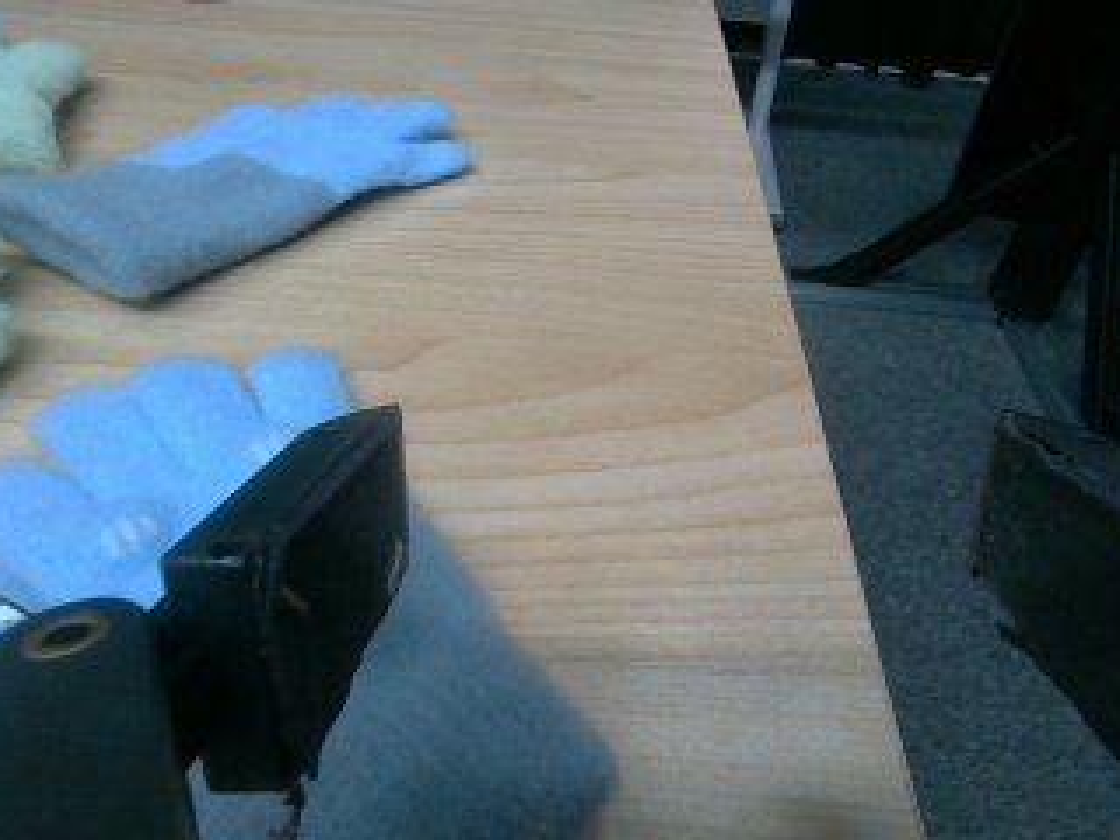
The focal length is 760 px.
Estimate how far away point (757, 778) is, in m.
0.119
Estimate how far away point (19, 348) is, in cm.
17.6
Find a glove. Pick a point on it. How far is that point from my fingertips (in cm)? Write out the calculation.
Where the fingertips would meet: at (675, 463), depth ≈ 11.2 cm
Glove: at (138, 222), depth ≈ 18.7 cm
Forward = object depth − fingertip depth = 18.7 − 11.2 = 7.5 cm
Right of the fingertips ≈ -12.6 cm
Down from the fingertips ≈ -5.5 cm
Straight-line distance = √(forward² + right² + down²) = √(7.5² + (-12.6)² + (-5.5)²) = 15.7 cm
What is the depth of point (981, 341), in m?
1.211
